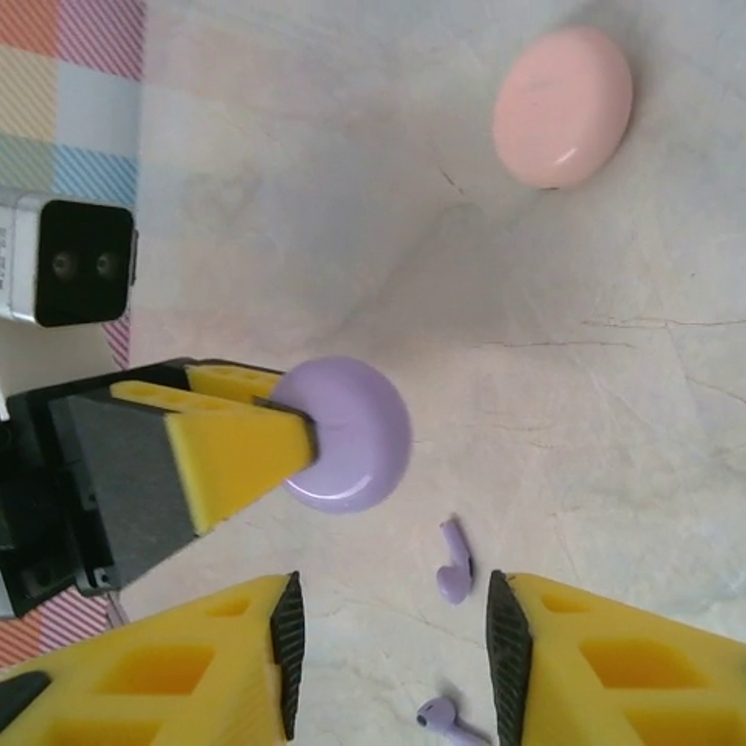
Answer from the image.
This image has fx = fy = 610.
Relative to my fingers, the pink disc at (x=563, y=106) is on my right.
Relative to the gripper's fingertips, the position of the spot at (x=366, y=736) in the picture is lower.
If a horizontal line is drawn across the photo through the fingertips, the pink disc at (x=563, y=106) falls above it.
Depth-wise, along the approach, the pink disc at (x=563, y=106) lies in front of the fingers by 136 mm.
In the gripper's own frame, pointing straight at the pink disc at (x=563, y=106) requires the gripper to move up.
